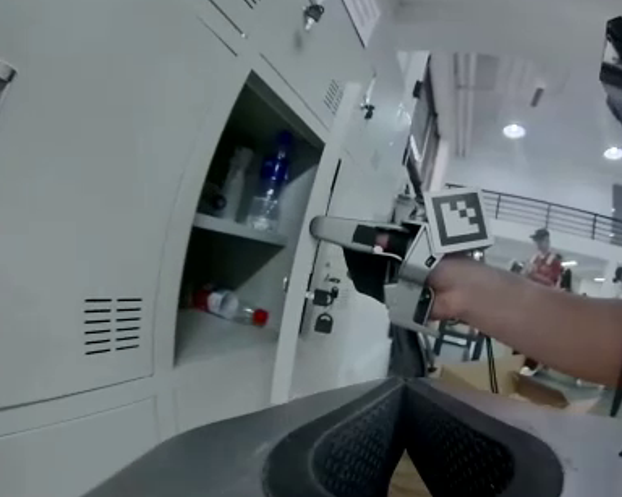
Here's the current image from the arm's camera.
**Question:** Depth reading at the spot at <311, 402>, in millimeters? Tell me briefly.
**Answer:** 85 millimeters, roughly.

**Question:** Can you tell how far the spot at <519, 345> is from the camera, in millimeters? Tell me briefly.
**Answer:** That's 193 millimeters.

**Question:** What's the depth to the spot at <408, 386>, in millimeters? Tell me briefly.
**Answer:** Close to 89 millimeters.

**Question:** what is distance of the spot at <517, 167> to the camera
Measure in millimeters. Tell me briefly.
**Answer:** About 4620 millimeters from the camera.

**Question:** Which one is closer to the lens, the spot at <611, 254> or the spot at <271, 120>, in this image? Tell me briefly.
**Answer:** The spot at <271, 120> is closer to the camera.

**Question:** Work out how far the spot at <428, 94> is from the camera's viewpoint. Measure in millimeters. Tell me briefly.
**Answer:** Around 4053 millimeters.

